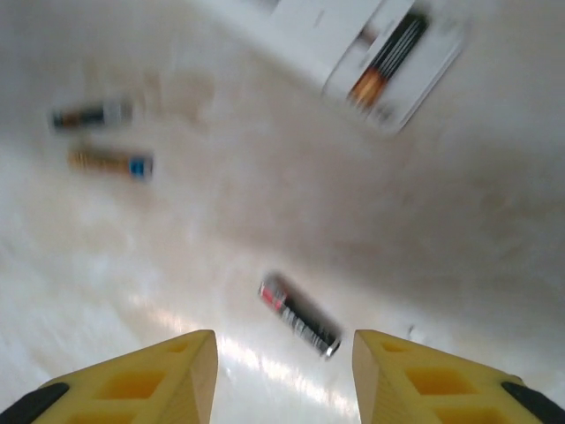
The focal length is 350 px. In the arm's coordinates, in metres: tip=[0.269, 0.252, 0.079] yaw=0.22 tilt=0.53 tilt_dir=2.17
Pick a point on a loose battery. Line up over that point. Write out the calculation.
Loose battery: at (298, 315)
Going straight down, the gripper lands at: (314, 297)
Offset right in the image ≈ -0.007 m
Offset up in the image ≈ -0.009 m
Image right, in the arm's axes = (cos(yaw), sin(yaw)) = (cos(0.22), sin(0.22)) = (0.976, 0.218)
Image up, in the arm's axes = (-sin(yaw), cos(yaw)) = (-0.218, 0.976)
Move = offset right · image right + offset up · image up = -0.007 · (0.976, 0.218) + (-0.009) · (-0.218, 0.976) = (-0.005, -0.010) m
Goal = tip + move = (0.269, 0.252) + (-0.005, -0.010) = (0.264, 0.242) m
Length of the move = √((-0.005)² + (-0.010)²) = 0.011 m
Lined up already (within 0.02 m)? 0.011 < 0.02, so yes
